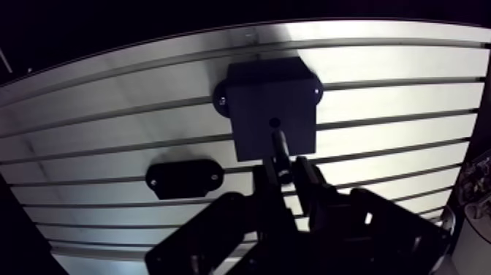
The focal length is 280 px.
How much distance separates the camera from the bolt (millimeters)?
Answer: The depth is 188 mm.
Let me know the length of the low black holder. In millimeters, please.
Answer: I'd guess 103 mm.
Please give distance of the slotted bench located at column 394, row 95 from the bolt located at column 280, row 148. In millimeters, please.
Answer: Just about 202 mm.
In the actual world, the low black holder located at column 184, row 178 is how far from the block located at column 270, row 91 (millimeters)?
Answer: ~176 mm
